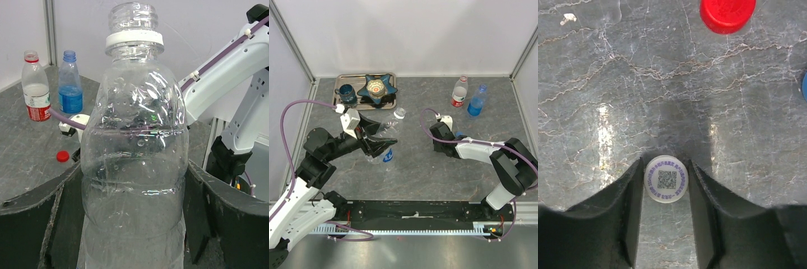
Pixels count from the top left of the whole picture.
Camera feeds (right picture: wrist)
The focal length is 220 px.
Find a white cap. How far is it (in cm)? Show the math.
Pixel: (667, 180)
Edges: (666, 155), (666, 203)
Size in the image = 203 - 155 = 48 px
True size: about 3.1 cm
Distance = focal length * true size / size in the image = 220 * 3.1 / 48 = 14.2 cm
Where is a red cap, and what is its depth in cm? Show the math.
Pixel: (727, 12)
Edges: (700, 17), (750, 17)
Size in the image = 750 - 700 = 50 px
True size: about 2.9 cm
Distance = focal length * true size / size in the image = 220 * 2.9 / 50 = 12.8 cm
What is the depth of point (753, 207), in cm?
7.3
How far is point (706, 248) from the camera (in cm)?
8.3
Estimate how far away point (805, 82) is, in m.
0.138
